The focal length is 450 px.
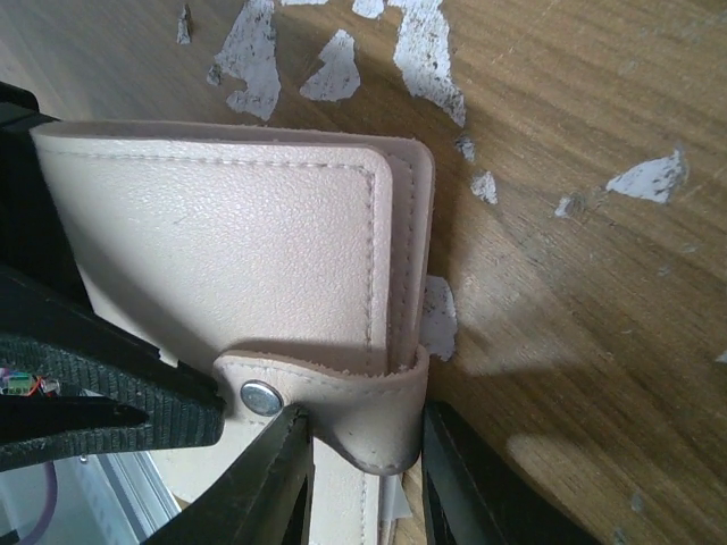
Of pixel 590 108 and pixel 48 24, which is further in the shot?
pixel 48 24

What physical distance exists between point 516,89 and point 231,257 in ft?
0.191

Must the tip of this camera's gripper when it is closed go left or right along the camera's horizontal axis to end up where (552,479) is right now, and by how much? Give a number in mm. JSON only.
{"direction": "right", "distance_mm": 34}

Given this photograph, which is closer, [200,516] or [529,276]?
[200,516]

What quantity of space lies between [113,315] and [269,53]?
0.241ft

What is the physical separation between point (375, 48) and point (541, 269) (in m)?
0.054

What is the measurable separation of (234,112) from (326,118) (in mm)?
36

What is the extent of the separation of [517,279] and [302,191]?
0.041 meters

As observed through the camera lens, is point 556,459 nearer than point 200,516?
No

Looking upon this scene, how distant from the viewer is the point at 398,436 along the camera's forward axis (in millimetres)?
88

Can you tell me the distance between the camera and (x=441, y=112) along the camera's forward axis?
0.270 feet

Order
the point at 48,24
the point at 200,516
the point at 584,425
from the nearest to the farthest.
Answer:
the point at 200,516 < the point at 584,425 < the point at 48,24

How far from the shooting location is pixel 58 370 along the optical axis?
0.271 feet

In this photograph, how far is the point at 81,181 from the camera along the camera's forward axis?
0.282ft

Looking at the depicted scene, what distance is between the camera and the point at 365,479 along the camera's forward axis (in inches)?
3.99

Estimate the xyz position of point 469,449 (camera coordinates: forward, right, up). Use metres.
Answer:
(0.070, 0.017, -0.028)

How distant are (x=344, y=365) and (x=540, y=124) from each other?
5.5 centimetres

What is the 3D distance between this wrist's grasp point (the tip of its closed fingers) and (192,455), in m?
0.053

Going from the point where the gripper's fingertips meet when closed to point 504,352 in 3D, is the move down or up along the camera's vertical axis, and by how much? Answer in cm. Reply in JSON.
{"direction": "up", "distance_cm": 1.8}

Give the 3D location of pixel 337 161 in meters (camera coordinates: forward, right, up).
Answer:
(0.072, -0.004, 0.018)

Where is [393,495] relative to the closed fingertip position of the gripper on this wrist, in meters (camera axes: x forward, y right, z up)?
(0.013, 0.006, -0.021)

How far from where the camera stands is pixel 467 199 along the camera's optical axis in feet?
0.270

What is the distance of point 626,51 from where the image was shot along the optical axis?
0.203 ft

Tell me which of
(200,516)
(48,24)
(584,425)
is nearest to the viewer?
(200,516)

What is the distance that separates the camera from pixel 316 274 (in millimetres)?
81

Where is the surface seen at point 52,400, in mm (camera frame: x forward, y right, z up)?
(101, -72, -29)

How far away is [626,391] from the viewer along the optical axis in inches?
2.77
